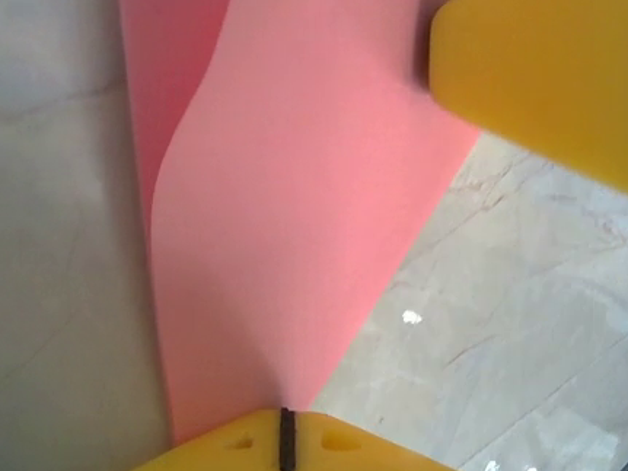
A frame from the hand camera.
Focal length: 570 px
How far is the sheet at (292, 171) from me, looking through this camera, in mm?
I'd estimate 76 mm.
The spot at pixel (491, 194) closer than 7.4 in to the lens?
yes
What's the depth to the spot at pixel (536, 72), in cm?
That's 7.3 cm.
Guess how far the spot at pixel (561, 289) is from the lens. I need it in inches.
6.0 in or so.
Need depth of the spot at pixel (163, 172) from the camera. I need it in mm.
Its depth is about 64 mm.
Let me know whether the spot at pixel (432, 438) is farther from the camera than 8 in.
no
